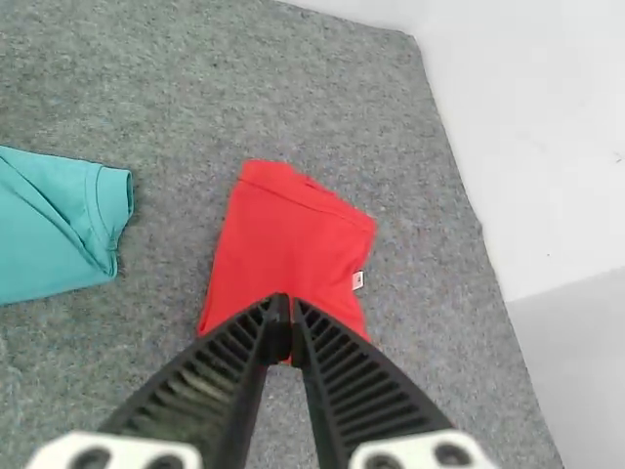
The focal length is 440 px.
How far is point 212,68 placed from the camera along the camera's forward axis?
1.486 feet

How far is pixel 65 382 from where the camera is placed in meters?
0.298

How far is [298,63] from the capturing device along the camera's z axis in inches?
20.25

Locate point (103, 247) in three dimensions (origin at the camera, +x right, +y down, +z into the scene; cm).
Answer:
(-15.1, 1.2, 32.4)

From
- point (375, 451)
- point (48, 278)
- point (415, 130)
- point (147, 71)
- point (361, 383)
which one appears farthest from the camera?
point (415, 130)

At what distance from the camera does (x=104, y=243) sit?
32.6cm

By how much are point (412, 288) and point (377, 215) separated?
0.086m

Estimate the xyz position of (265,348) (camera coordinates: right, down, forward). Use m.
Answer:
(-0.012, 0.031, 0.118)

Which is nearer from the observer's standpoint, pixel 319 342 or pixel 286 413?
pixel 319 342

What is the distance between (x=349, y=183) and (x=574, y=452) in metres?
0.378

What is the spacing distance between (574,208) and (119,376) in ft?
1.522

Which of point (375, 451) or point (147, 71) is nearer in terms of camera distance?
point (375, 451)

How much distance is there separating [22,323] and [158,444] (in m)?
0.283

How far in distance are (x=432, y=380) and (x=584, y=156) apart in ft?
0.922

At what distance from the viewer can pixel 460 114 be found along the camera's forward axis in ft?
1.947

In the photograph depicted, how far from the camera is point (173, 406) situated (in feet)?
0.285

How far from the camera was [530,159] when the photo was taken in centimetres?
51.4

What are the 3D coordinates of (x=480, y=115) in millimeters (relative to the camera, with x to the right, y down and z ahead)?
(219, -147, 569)

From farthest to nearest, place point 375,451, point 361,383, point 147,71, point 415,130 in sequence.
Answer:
point 415,130
point 147,71
point 361,383
point 375,451

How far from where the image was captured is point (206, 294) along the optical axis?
0.361 meters

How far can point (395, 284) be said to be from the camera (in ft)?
1.497

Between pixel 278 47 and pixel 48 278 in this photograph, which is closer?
pixel 48 278

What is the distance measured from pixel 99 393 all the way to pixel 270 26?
41.8cm
